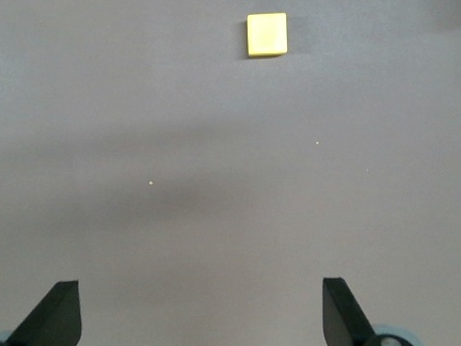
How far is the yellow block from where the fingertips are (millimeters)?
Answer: 401 mm
